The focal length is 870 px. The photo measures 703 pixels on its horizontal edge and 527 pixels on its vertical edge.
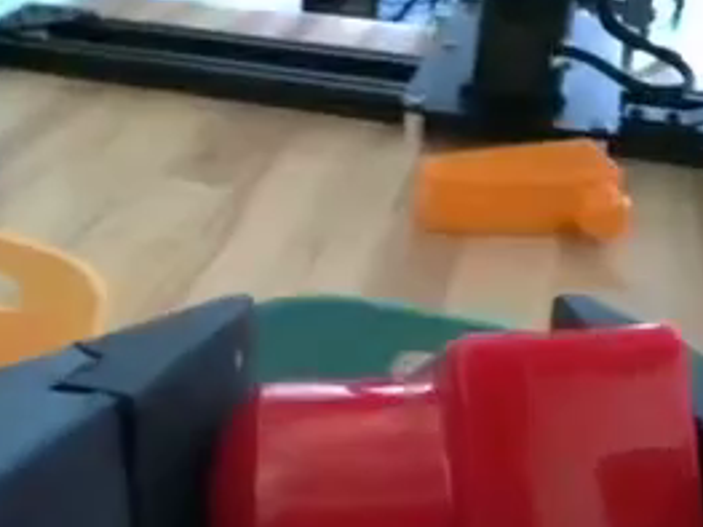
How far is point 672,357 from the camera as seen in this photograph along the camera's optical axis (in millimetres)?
72

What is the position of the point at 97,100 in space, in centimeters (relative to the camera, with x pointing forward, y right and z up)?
(55.7, -16.7, 10.7)

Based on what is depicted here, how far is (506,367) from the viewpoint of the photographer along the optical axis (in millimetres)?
69

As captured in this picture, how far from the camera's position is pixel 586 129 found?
496 mm

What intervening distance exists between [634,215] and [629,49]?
0.152 m

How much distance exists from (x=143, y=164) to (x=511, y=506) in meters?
0.450

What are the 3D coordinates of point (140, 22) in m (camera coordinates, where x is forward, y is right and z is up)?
(0.628, -0.158, 0.179)

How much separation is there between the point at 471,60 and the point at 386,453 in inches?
20.60

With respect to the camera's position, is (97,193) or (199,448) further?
(97,193)

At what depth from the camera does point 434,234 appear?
43.7cm

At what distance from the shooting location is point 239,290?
39.2 centimetres

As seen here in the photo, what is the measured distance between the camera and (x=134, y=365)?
73 mm

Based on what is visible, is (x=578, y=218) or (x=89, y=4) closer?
(x=578, y=218)

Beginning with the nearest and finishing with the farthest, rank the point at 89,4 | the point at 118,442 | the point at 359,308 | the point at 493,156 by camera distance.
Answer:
the point at 118,442 → the point at 359,308 → the point at 493,156 → the point at 89,4

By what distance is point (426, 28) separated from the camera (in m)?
0.681

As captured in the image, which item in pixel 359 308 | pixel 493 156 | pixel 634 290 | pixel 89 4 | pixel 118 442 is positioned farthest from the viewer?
pixel 89 4

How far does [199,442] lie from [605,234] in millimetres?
384

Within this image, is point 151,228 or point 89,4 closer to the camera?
point 151,228

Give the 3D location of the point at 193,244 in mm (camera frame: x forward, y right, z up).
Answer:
(423, -77, 10)

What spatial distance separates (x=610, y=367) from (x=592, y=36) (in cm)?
53.7

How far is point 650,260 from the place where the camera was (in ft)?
1.392

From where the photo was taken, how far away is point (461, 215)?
437mm
